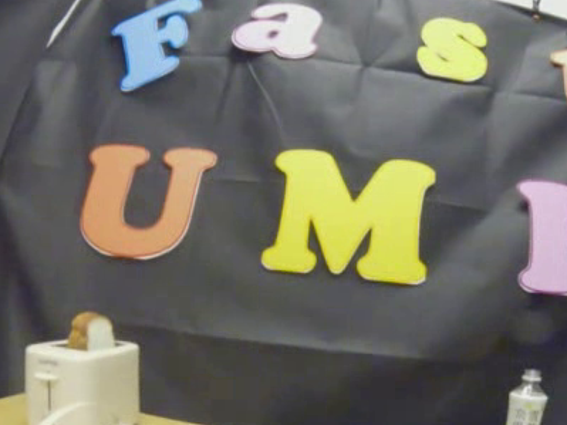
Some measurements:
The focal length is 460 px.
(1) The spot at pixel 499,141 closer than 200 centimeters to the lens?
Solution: Yes
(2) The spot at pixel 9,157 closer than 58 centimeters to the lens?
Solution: No
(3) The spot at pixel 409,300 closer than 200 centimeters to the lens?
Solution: Yes
